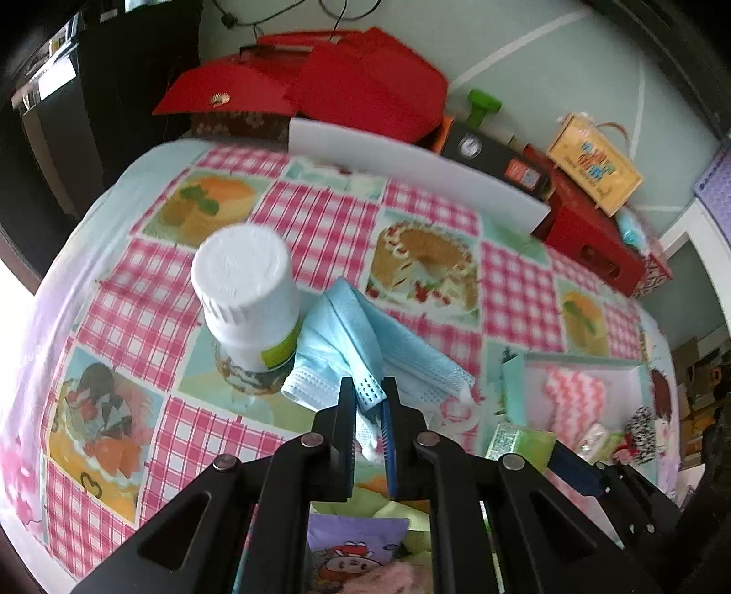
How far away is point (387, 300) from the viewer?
0.247 meters

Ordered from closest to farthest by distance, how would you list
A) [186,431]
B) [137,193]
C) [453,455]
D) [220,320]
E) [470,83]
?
[453,455], [220,320], [186,431], [137,193], [470,83]

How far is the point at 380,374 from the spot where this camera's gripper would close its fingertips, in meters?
0.015

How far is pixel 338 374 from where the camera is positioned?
0.429 feet

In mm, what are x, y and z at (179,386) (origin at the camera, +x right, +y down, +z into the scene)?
(-142, 56, 176)

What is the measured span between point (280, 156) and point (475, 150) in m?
0.259

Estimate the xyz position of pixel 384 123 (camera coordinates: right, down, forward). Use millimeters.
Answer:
(27, -254, 310)

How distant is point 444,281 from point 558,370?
148 mm

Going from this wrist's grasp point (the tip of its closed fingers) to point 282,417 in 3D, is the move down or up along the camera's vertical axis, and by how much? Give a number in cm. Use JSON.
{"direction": "down", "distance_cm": 3.9}

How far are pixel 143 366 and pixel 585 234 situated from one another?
0.654 m

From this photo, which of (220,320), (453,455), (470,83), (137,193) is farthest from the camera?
(470,83)

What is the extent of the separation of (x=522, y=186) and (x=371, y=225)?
256 mm

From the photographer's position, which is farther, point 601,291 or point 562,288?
point 601,291

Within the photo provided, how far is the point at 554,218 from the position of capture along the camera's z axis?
0.385m

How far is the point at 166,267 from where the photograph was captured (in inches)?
8.36

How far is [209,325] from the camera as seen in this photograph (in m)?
0.144

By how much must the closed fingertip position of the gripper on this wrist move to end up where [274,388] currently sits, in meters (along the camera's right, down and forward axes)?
(-0.066, 0.020, 0.065)

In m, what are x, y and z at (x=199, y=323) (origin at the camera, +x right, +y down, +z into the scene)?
(-0.135, 0.007, 0.201)

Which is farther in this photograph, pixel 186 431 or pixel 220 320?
pixel 186 431

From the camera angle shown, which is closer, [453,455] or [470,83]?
[453,455]

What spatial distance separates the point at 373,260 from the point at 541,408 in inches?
8.67

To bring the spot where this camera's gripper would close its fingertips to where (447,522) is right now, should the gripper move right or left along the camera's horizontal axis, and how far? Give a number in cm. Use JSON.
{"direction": "right", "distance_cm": 1.8}

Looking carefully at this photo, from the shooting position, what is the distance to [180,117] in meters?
0.398

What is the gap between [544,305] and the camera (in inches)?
11.28

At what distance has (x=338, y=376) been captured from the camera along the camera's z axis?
0.131m

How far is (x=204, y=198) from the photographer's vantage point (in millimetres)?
255

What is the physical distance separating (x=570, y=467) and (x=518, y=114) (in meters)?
0.678
